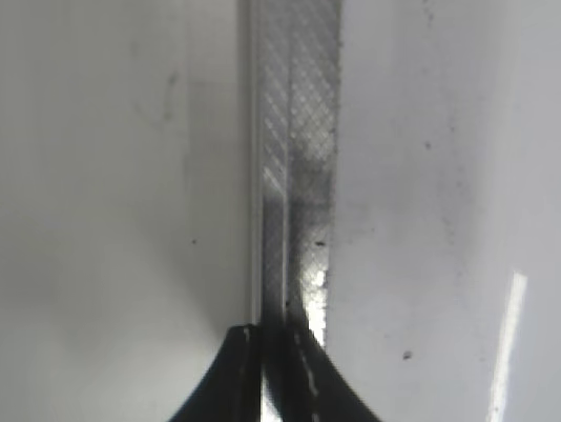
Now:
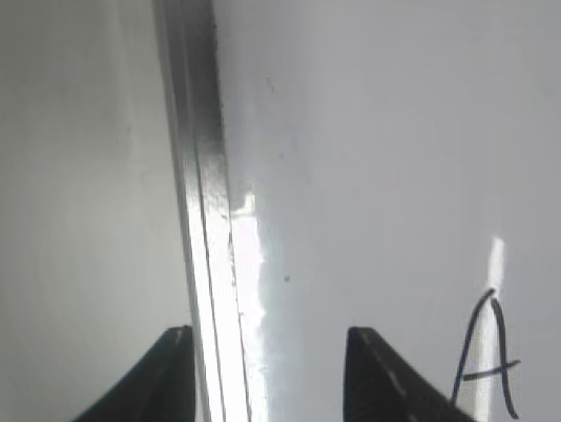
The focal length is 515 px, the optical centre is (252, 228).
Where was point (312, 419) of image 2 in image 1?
out of view
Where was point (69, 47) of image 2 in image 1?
out of view
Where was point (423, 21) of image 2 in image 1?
out of view
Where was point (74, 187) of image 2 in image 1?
[69, 153]
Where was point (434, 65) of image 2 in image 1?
out of view
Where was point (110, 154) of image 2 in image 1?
[139, 98]
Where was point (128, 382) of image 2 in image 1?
on the gripper
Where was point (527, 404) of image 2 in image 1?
out of view
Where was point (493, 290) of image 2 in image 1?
out of view
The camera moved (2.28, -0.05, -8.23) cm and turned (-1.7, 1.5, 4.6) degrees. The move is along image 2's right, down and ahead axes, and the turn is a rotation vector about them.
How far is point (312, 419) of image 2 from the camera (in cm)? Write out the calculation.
In image 1: out of view, so can't triangulate
Depth by eye ≈ 23.8 cm
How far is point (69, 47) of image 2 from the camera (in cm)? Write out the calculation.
In image 1: out of view, so can't triangulate
Depth by eye ≈ 17.3 cm
